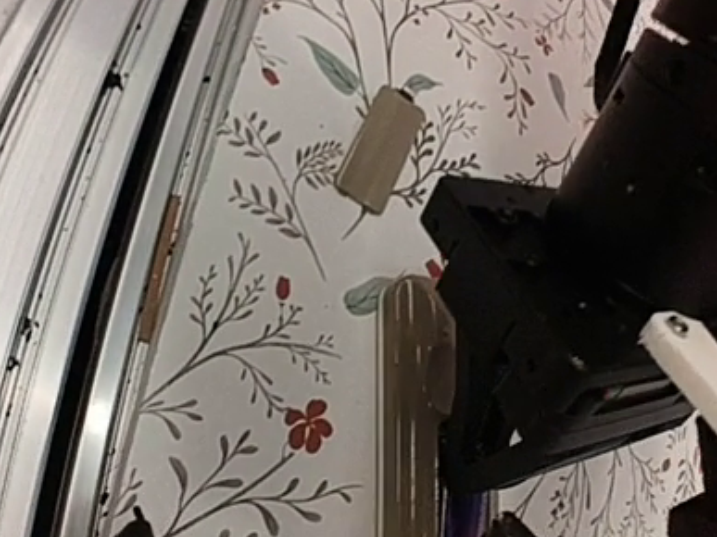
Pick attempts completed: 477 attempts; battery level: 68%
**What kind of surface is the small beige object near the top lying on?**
a floral-patterned surface

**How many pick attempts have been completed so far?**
477 attempts

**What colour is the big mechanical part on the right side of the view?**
It is black.

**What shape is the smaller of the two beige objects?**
It is roughly rectangular with slightly rounded corners.

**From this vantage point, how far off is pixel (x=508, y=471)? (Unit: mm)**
~179 mm

